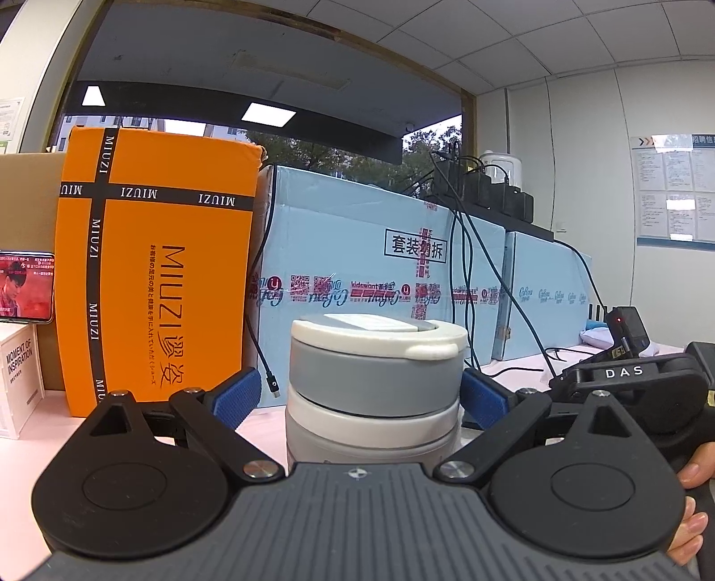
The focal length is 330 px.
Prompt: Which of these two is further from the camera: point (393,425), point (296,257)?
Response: point (296,257)

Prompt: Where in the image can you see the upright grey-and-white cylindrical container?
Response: (374,385)

